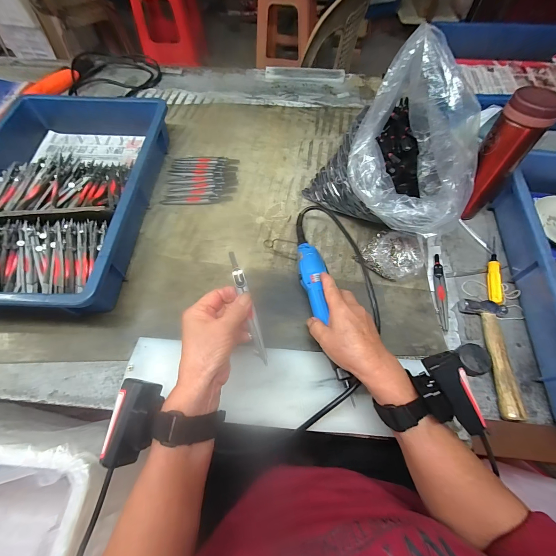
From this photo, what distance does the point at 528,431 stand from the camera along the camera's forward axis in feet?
1.102

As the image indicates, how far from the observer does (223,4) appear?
1929 mm

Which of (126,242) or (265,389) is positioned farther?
(126,242)

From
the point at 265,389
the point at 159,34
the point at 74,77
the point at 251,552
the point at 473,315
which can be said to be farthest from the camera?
the point at 159,34

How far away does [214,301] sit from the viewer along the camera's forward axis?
30.0 cm

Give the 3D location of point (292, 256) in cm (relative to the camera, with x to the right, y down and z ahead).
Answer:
(2.5, -3.6, 45.7)

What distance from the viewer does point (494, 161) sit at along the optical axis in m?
0.407

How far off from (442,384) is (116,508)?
322 mm

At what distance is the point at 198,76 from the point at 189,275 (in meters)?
0.571

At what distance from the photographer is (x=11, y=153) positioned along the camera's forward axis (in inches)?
20.15

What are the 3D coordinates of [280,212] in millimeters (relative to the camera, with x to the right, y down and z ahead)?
(5, -120, 501)

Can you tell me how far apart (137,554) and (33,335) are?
0.327 m

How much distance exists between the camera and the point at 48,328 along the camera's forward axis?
39.2 cm

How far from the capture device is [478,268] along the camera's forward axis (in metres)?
0.445

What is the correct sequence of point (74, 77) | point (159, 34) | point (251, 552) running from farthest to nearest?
point (159, 34)
point (74, 77)
point (251, 552)

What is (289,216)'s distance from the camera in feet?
1.628

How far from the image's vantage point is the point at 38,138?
1.834 feet

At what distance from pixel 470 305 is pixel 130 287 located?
514mm

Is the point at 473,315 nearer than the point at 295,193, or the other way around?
the point at 473,315

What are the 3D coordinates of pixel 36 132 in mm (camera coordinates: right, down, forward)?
(-487, -293, 553)

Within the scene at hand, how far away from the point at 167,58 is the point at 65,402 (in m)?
2.087

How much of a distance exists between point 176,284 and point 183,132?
0.375m

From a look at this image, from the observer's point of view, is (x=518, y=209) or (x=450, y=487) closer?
(x=450, y=487)
